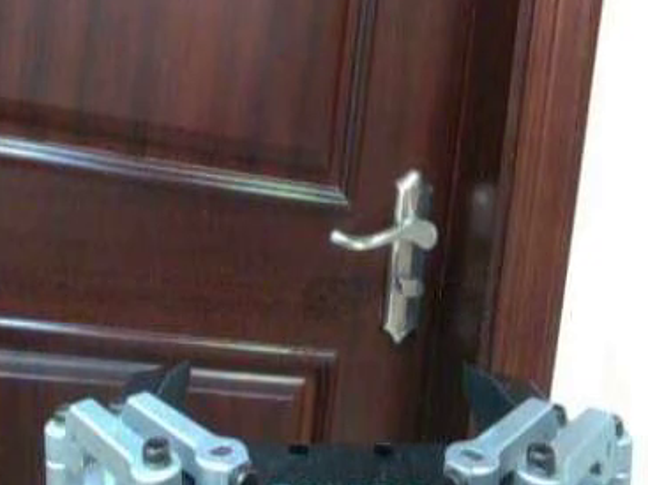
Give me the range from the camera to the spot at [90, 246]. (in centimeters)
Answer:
Relative to the camera, the spot at [90, 246] sits at a depth of 63.1 cm.
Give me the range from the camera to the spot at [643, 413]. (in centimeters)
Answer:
Relative to the camera, the spot at [643, 413] sits at a depth of 69.0 cm.
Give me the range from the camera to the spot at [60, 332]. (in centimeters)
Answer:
Relative to the camera, the spot at [60, 332] sits at a depth of 63.8 cm.
